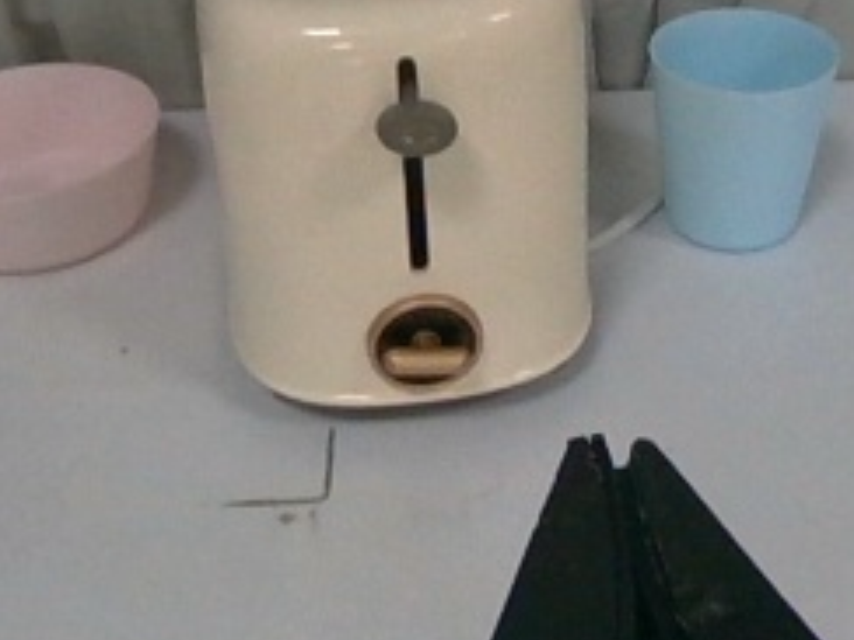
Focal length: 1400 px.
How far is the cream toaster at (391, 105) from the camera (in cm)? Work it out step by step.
Actual size ≈ 12.5 cm
Opposite edges: (211, 124), (587, 86)
Size in the image = √((587 − 211)² + (124 − 86)²) = 378 px
Distance from the camera = focal length × actual size / size in the image = 1400 × 12.5 / 378 = 46.3 cm
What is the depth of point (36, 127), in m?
0.659
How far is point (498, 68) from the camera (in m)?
0.441
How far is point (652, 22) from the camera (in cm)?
68.4
